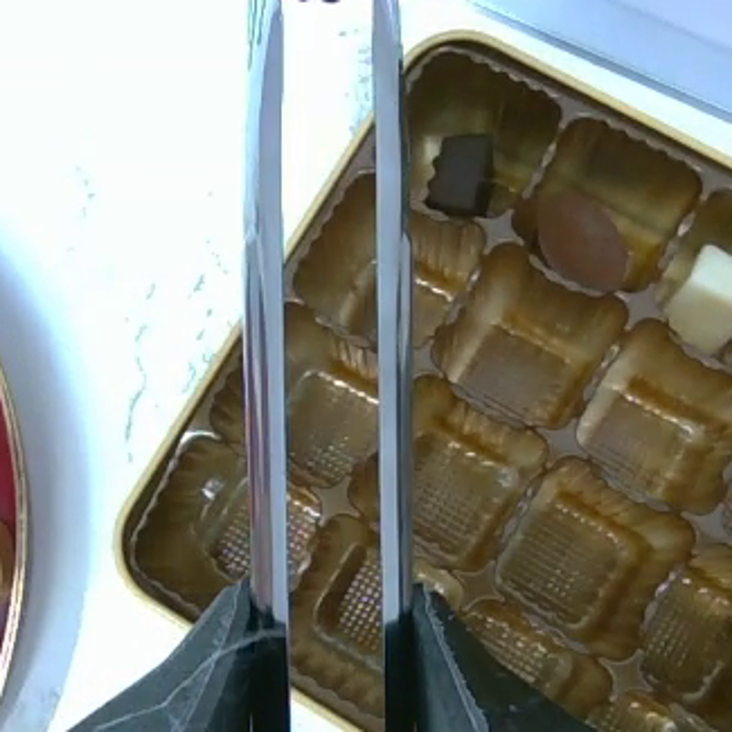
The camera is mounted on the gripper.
1. hey, in this photo is the brown cell tray @ (661,534) on the left or right side of the chocolate @ (462,183)?
right
2. To head to the chocolate @ (462,183), should the brown cell tray @ (661,534) move down or up in the image?
up
3. Can you confirm whether the chocolate @ (462,183) is wider than 2 inches? Yes or no?
no
